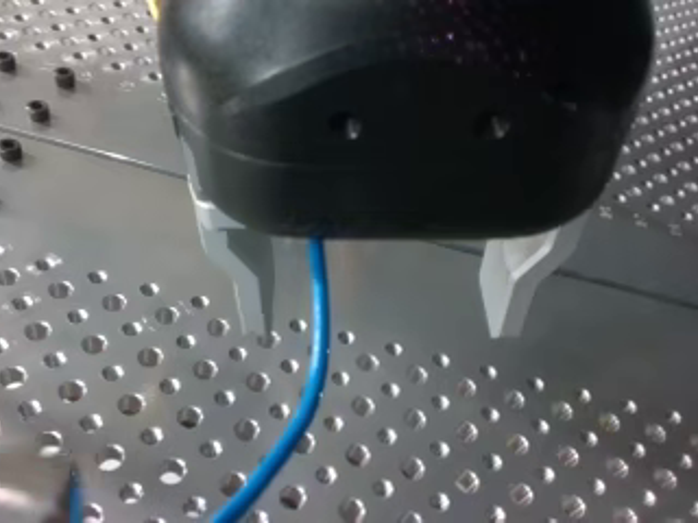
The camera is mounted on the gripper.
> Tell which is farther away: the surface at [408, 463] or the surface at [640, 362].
The surface at [640, 362]
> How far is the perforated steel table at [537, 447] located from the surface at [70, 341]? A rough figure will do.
18cm
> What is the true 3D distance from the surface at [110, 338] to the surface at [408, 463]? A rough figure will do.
12cm
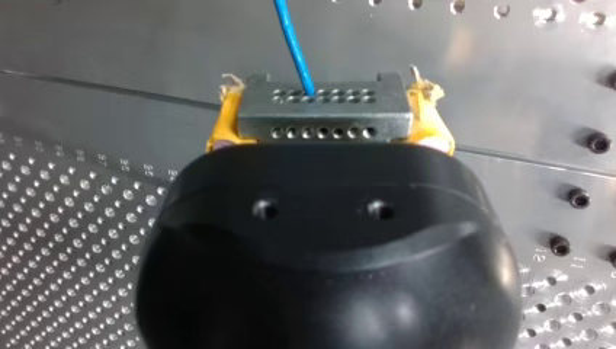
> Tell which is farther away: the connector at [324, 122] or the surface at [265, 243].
The connector at [324, 122]
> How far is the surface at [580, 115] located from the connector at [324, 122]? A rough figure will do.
16cm
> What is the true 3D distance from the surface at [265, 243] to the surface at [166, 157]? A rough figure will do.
25cm
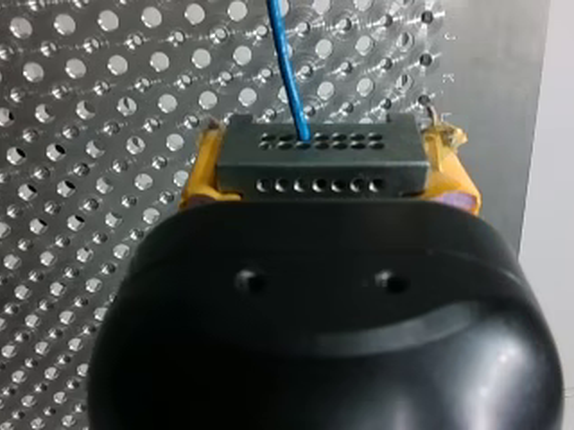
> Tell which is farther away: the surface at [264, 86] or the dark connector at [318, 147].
The surface at [264, 86]
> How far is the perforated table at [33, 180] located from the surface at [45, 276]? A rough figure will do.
6cm
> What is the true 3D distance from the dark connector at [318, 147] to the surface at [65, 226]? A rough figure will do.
22cm
